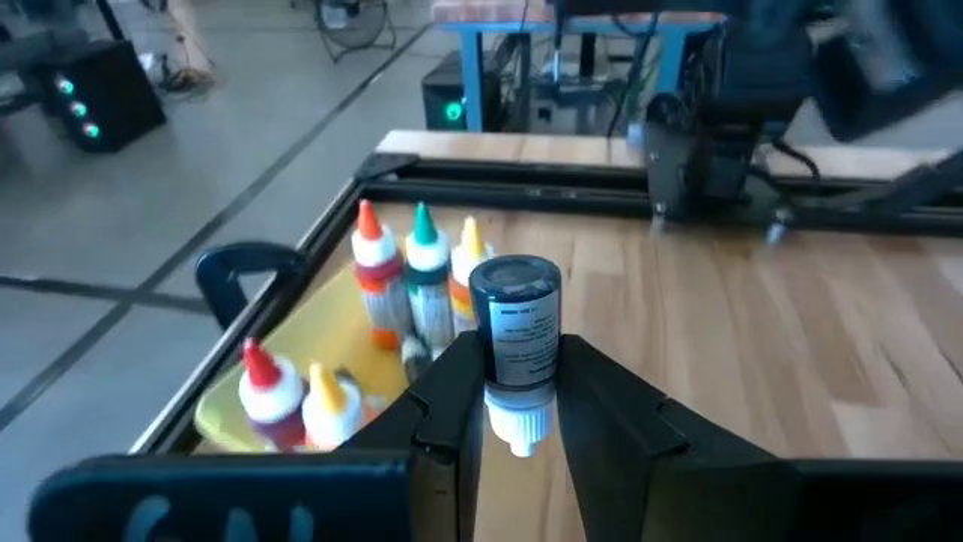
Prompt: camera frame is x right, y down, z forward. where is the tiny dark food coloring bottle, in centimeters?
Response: (0.6, 0.1, 9.7)

